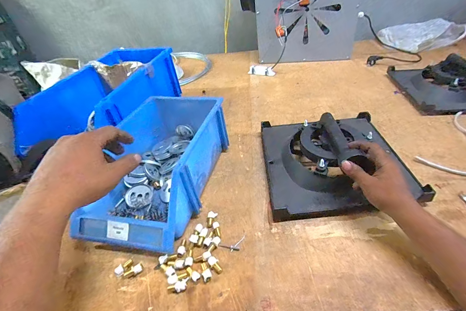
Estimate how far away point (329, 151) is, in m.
0.47
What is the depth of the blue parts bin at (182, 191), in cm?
50.8
